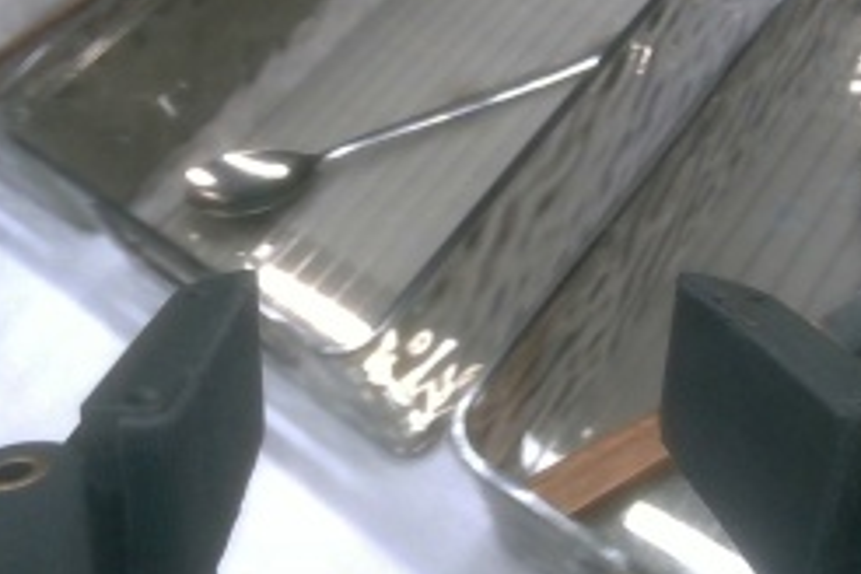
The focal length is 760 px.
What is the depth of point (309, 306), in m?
0.27
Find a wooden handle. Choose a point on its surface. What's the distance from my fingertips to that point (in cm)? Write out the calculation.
Where the fingertips would meet: at (454, 317), depth ≈ 11.2 cm
Wooden handle: at (621, 460), depth ≈ 20.2 cm
Ahead = object depth − fingertip depth = 20.2 − 11.2 = 9.0 cm
Right of the fingertips ≈ 5.1 cm
Down from the fingertips ≈ 4.3 cm
Straight-line distance = √(ahead² + right² + down²) = √(9.0² + 5.1² + 4.3²) = 11.2 cm
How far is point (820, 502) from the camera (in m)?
0.07
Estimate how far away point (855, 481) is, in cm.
6.9
